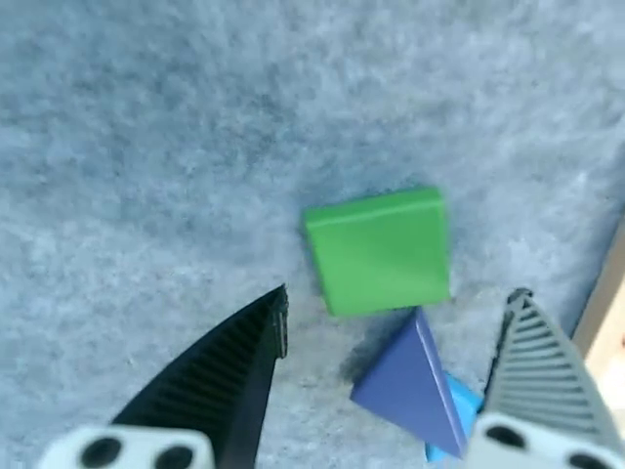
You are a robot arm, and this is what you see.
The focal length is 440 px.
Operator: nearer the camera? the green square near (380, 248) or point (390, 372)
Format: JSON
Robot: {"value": "green square near (380, 248)"}
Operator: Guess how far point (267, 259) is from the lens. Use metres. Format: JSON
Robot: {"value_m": 0.128}
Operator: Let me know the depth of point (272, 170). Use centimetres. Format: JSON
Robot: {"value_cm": 11.2}
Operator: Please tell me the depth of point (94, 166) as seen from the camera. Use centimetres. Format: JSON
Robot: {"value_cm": 11.1}
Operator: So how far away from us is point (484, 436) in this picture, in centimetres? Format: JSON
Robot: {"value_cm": 7.3}
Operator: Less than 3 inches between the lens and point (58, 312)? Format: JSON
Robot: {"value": false}
